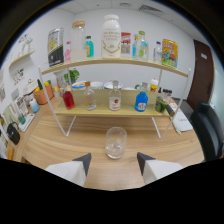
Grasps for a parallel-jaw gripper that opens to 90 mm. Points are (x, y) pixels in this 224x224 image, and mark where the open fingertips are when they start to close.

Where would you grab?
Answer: [[103, 138], [129, 140]]

